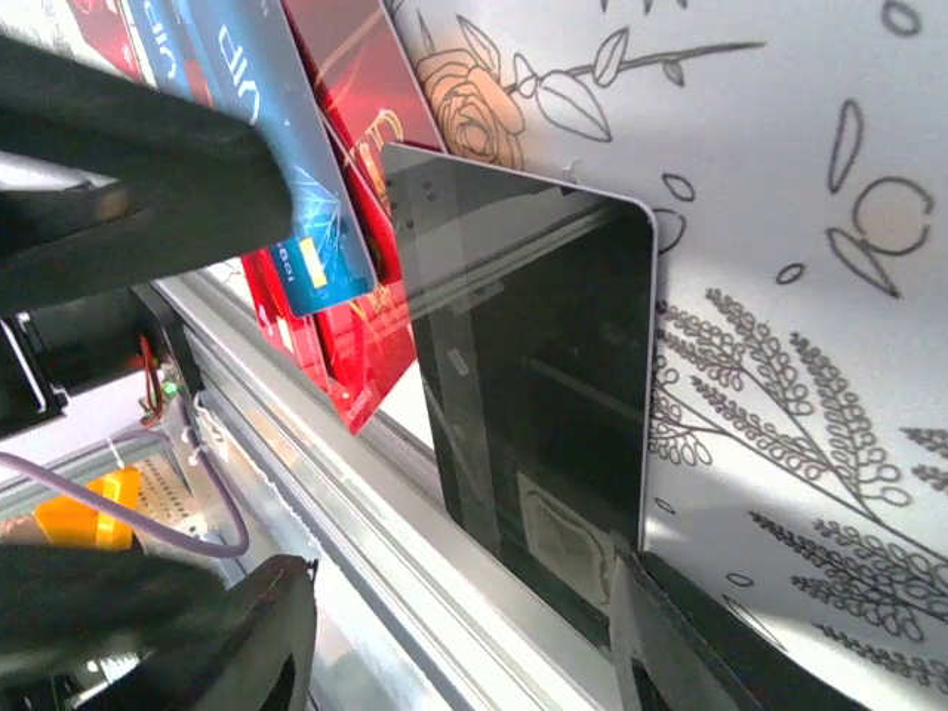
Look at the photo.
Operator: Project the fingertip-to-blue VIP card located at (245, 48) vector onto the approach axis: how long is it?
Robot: 6.8 cm
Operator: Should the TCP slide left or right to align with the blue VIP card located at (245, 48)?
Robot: Left
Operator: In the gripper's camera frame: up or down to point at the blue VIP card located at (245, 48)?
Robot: Up
